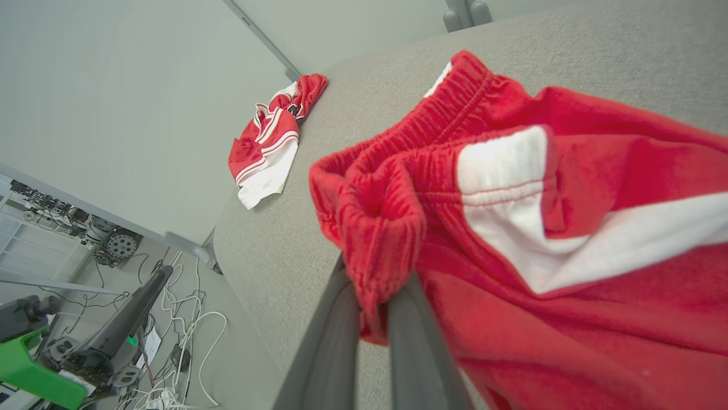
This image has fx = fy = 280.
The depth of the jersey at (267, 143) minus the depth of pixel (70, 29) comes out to -13.4 inches.
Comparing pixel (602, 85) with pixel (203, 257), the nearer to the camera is pixel (602, 85).
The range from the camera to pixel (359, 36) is 34.3 inches.
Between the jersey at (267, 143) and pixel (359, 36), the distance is 24.0 inches.
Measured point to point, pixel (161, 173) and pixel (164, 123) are 7.3 inches apart.
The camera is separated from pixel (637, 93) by 6.8 inches.
